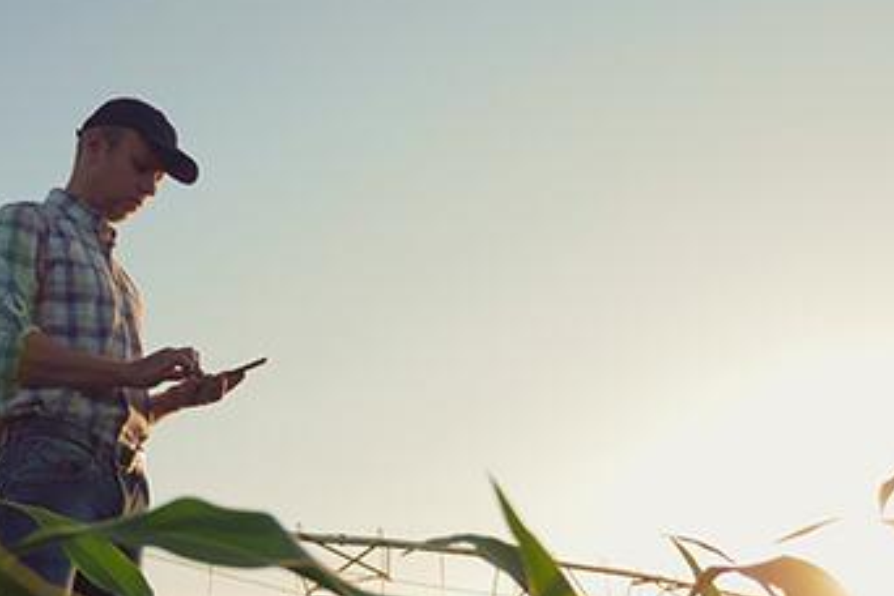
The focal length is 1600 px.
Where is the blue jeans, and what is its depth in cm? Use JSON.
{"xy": [64, 492], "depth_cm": 338.7}
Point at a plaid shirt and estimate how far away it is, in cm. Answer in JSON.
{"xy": [53, 304], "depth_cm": 360.6}
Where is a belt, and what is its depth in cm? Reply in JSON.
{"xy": [74, 437], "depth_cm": 345.7}
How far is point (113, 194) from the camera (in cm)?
394.3
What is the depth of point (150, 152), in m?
4.015
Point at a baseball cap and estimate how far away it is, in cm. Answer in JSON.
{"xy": [147, 132], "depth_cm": 399.0}
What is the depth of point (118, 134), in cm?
397.9
